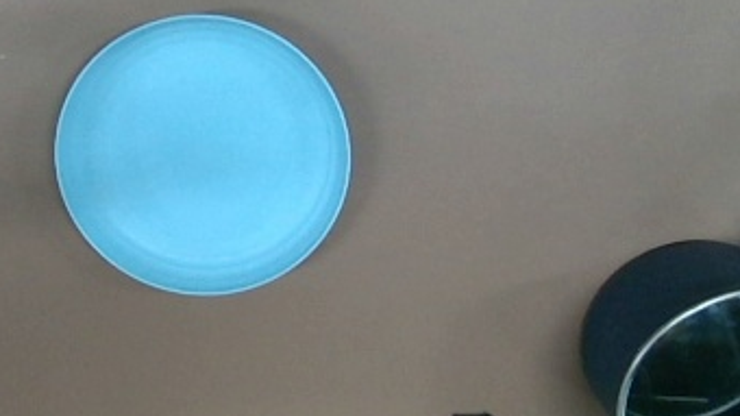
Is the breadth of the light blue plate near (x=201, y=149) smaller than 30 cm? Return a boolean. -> true
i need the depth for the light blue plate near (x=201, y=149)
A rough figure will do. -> 59 cm
